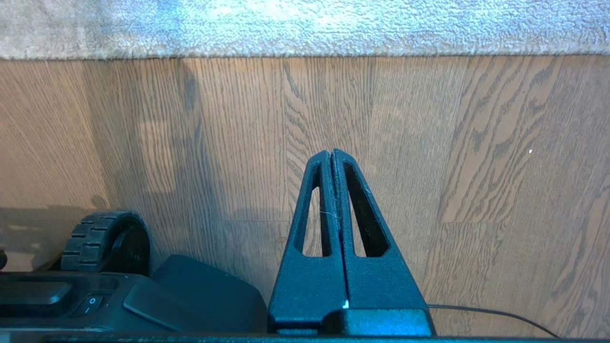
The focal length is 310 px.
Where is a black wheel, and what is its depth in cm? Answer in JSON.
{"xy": [108, 244], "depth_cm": 44.3}
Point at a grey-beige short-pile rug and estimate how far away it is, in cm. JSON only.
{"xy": [51, 29], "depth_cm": 39.5}
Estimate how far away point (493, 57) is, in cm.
40.6
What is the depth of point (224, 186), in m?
0.504
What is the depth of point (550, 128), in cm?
44.7
